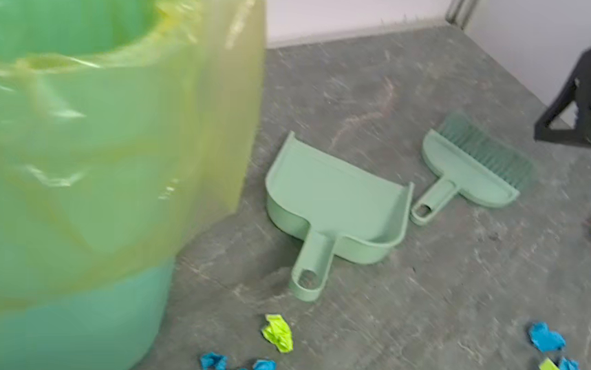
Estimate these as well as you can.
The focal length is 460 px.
Measured from the camera, the point at x=496, y=172 is 57 cm away.
The camera is separated from the point at x=584, y=340 by 44 cm.
Of the point at x=160, y=142 and the point at x=373, y=89, the camera is farther from the point at x=373, y=89.
Of the point at x=155, y=210 and the point at x=453, y=189, the one in front from the camera's view is the point at x=155, y=210.
In camera coordinates, the point at x=485, y=116 has a depth of 64 cm.
As the crow flies, the point at x=160, y=142 to the point at x=373, y=89 is 49 cm.
